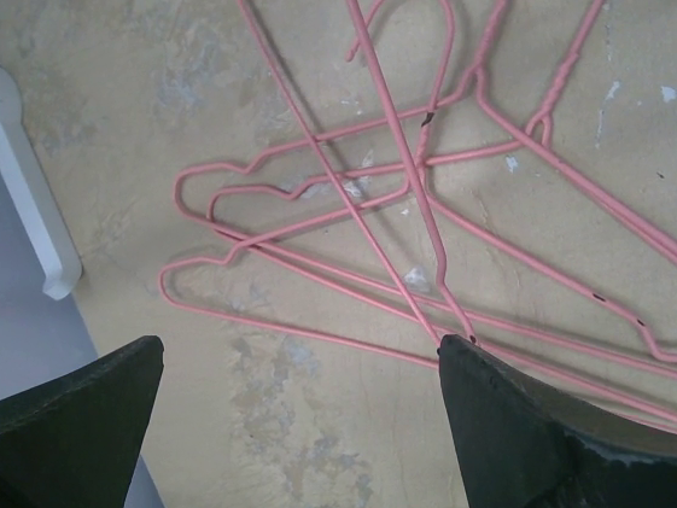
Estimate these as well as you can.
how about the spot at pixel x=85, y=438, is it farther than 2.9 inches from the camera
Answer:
Yes
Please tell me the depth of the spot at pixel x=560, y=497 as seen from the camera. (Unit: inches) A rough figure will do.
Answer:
Approx. 3 inches
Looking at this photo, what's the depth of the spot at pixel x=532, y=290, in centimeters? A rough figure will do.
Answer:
Approx. 26 centimeters
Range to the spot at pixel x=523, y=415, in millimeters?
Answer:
Approx. 87 millimeters
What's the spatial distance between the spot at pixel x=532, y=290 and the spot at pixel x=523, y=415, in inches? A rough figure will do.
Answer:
Approx. 7 inches
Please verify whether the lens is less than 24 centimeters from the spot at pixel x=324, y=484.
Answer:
No
